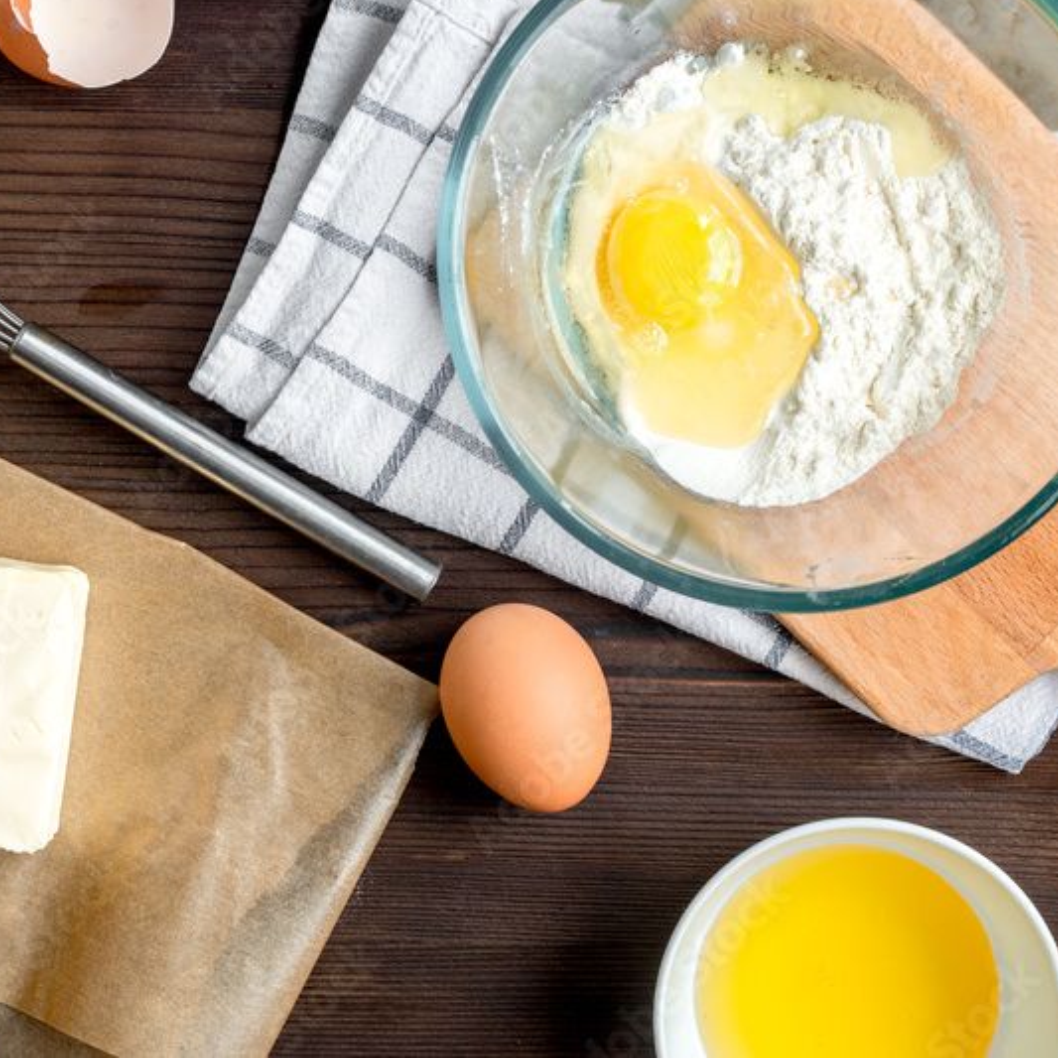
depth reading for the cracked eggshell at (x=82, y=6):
16in.
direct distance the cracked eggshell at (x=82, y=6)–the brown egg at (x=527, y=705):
9in.
